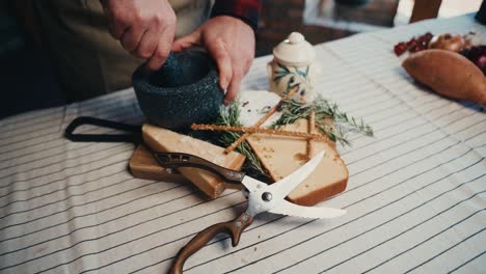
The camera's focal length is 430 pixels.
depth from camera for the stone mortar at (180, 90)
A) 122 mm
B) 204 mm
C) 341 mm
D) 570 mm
D
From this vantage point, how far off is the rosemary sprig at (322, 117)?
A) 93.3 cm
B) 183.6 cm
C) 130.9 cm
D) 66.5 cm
D
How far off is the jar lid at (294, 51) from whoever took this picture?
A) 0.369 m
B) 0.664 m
B
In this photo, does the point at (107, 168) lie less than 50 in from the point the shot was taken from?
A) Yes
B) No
A
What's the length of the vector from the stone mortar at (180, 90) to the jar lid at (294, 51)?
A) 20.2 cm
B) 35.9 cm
A
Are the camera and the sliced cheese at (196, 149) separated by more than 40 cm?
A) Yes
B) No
A
